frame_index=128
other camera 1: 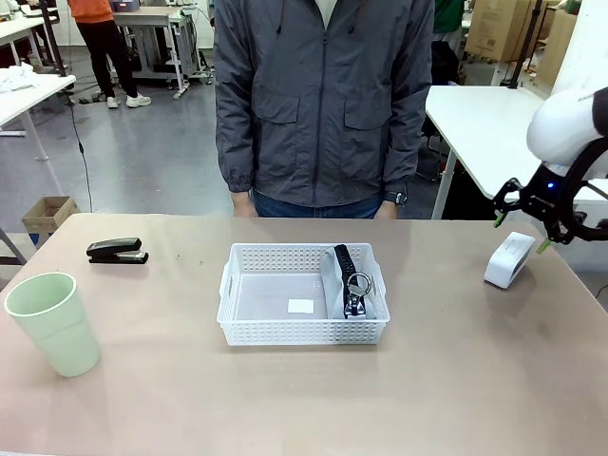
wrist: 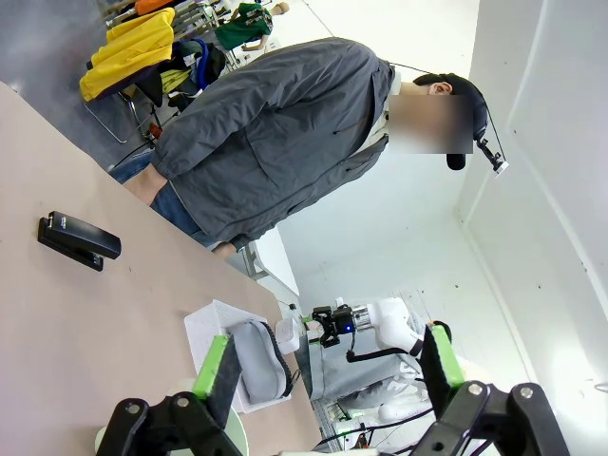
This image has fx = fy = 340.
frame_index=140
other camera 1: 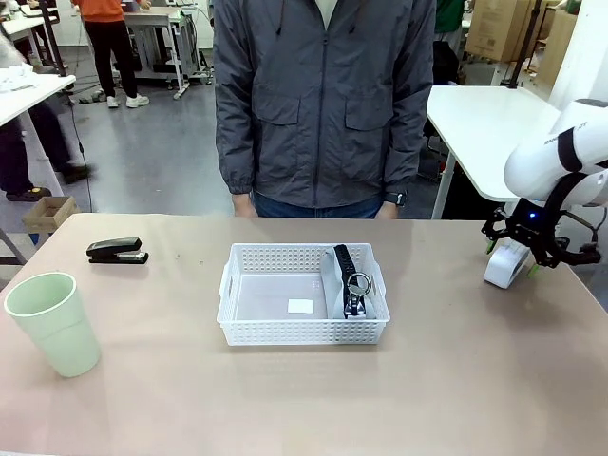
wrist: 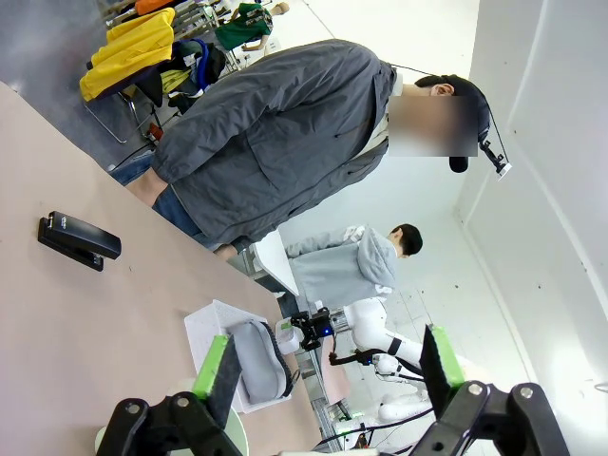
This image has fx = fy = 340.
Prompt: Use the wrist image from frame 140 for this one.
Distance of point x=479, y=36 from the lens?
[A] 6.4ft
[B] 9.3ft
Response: [A] 6.4ft

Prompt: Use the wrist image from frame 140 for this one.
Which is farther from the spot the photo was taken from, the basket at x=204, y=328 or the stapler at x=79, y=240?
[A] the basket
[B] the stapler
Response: [A] the basket

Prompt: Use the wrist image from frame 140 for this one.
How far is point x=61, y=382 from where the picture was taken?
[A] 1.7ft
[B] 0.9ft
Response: [B] 0.9ft

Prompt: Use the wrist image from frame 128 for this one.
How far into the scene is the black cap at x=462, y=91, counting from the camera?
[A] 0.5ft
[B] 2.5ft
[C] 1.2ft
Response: [B] 2.5ft

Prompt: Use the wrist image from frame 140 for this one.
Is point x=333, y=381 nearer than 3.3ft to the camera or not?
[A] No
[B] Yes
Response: [A] No

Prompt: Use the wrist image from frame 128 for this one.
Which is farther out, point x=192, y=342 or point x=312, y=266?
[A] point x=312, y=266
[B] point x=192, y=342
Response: [A] point x=312, y=266

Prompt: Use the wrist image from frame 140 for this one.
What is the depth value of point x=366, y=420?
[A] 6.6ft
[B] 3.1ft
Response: [A] 6.6ft

